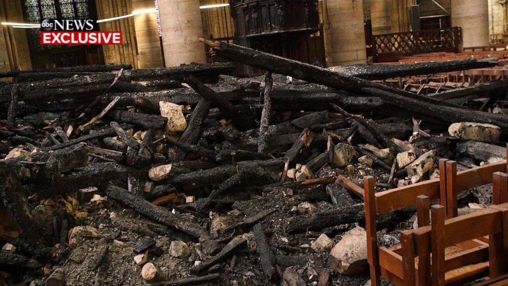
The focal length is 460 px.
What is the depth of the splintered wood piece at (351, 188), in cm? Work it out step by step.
Endpoints: (336, 177), (364, 194)
Physical size ≈ 39.3 cm
Apparent size = sqrt((364 - 336)^2 + (194 - 177)^2) = 33 px
Depth = focal length * physical size / apparent size = 460 * 39.3 / 33 = 547.8 cm
